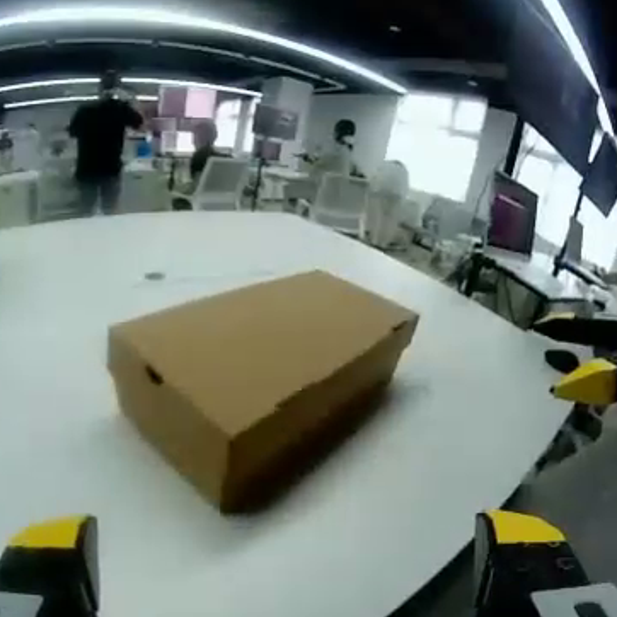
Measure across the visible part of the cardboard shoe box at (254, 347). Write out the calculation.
True size ~ 18.3 cm
Edge pixels: (209, 298), (337, 438)
Size in the image = sqrt((337 - 209)**2 + (438 - 298)**2) = 190 px
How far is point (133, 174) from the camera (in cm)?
252.4
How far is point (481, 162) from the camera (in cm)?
386.4
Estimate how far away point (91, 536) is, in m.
0.091
